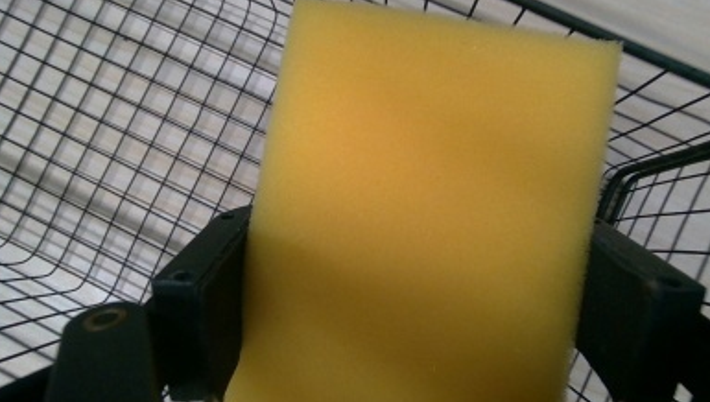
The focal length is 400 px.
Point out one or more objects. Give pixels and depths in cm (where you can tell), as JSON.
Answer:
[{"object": "yellow sponge", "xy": [423, 227], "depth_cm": 7.7}, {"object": "black wire basket", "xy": [111, 117]}]

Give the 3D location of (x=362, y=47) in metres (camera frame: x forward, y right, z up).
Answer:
(0.077, 0.001, 0.030)

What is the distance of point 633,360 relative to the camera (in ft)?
0.220

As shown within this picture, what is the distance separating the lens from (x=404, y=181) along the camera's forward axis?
0.077m

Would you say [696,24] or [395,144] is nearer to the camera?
[395,144]

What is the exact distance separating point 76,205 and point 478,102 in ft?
0.590

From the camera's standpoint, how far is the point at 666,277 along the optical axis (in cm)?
6.5

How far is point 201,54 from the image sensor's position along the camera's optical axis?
0.180 m

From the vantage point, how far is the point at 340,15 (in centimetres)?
7.7

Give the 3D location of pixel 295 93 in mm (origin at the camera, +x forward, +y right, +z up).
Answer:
(78, -11, 21)

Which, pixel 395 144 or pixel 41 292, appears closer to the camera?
pixel 395 144

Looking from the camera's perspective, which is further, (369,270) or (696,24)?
(696,24)

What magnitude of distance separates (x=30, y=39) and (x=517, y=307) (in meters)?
0.232

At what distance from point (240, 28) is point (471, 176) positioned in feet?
0.482

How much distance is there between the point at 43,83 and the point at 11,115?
0.020 m

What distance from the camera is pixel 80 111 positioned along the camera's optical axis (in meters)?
0.182

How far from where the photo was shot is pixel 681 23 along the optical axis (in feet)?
0.552

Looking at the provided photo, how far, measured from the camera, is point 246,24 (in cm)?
18.0
